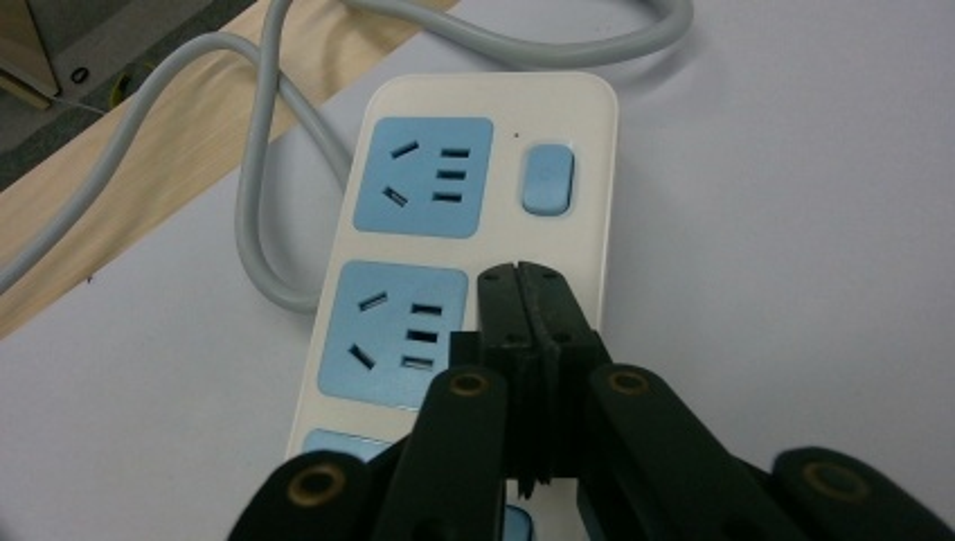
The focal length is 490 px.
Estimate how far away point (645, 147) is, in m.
0.15
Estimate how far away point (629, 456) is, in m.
0.06
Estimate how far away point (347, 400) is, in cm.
11.6
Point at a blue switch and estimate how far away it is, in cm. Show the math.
Location: (548, 176)
Opposite edges: (526, 177), (570, 182)
Span in pixels = √((570 - 526)² + (182 - 177)²) = 44 px
Physical span ≈ 1.1 cm
Distance = focal length · physical span / span in pixels = 490 · 1.1 / 44 = 12.2 cm
